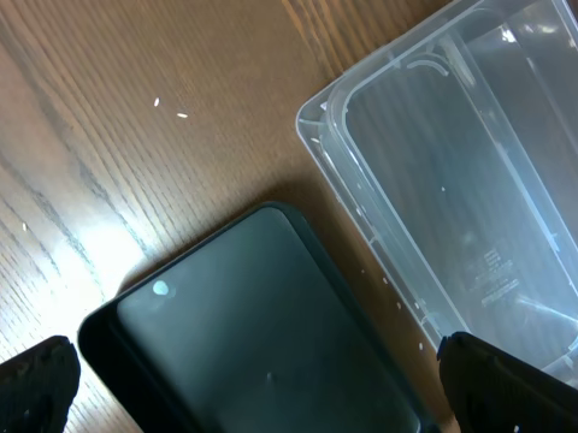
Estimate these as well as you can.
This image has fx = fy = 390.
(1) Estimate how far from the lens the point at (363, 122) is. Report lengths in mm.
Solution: 311 millimeters.
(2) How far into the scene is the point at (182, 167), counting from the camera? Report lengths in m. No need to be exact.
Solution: 0.30 meters.
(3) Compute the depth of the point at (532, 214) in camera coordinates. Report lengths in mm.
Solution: 340 millimeters.
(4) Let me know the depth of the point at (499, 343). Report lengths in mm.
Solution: 354 millimeters.
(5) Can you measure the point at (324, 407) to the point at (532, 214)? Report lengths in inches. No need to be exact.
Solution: 9 inches.
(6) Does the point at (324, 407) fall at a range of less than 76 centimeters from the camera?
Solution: Yep.
